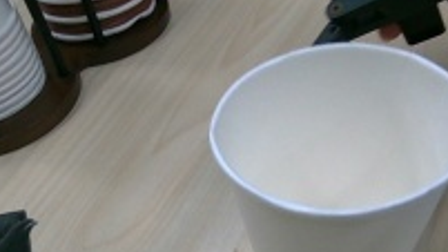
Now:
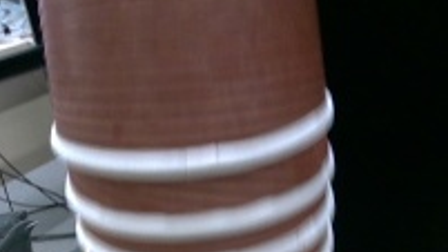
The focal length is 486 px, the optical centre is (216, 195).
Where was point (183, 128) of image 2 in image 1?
out of view
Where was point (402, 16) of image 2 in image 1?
out of view
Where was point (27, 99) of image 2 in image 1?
out of view
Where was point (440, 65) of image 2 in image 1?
out of view
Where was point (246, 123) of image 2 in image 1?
out of view
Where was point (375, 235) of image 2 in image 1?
out of view
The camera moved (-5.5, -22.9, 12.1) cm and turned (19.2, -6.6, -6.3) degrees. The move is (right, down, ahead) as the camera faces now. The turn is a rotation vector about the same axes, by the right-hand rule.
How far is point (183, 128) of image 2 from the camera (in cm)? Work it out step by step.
In image 1: out of view, so can't triangulate
Depth by eye: about 11.7 cm
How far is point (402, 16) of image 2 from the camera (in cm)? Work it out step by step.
In image 1: out of view, so can't triangulate
Depth by eye: about 56.5 cm
